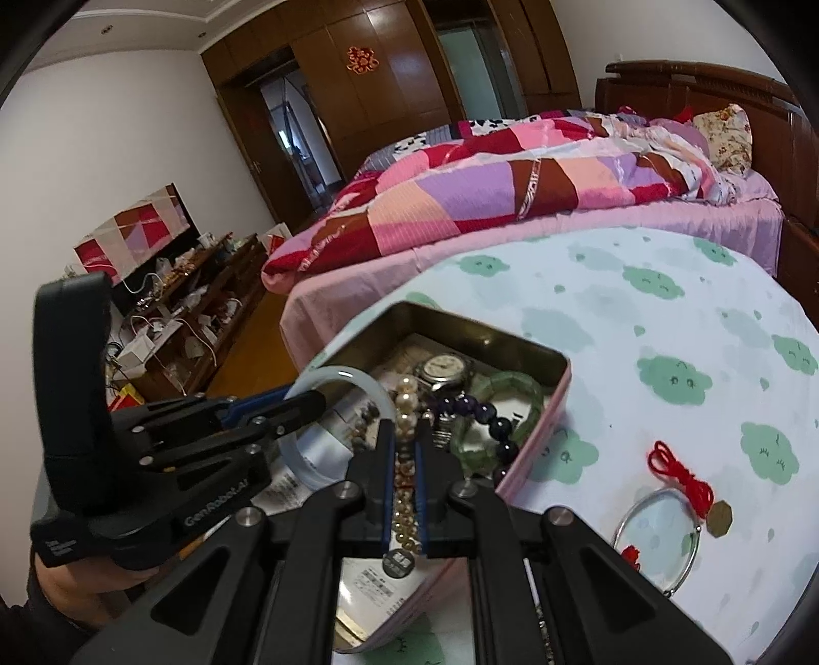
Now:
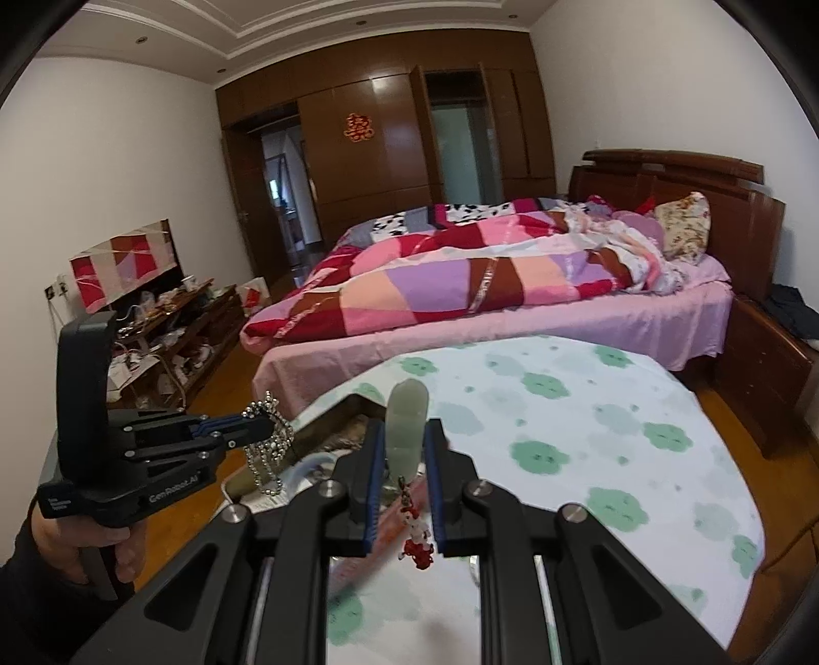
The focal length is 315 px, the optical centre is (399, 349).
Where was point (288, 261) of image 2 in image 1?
[310, 204]
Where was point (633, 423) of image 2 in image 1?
[762, 335]
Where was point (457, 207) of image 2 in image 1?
[481, 123]
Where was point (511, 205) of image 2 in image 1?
[538, 117]
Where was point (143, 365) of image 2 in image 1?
[166, 332]
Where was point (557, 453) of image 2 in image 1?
[696, 374]
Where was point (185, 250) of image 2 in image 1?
[196, 210]
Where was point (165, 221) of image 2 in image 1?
[170, 186]
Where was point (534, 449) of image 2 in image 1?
[668, 368]
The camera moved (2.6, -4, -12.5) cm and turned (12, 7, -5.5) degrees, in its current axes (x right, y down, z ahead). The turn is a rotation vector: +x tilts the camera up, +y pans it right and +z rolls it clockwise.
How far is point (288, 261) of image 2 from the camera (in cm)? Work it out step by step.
In image 1: (310, 204)
Lens distortion: too large to triangulate
Depth by eye ~ 402.6 cm
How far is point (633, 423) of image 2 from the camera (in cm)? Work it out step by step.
In image 1: (762, 335)
Lens distortion: too large to triangulate
Depth by eye ~ 28.8 cm
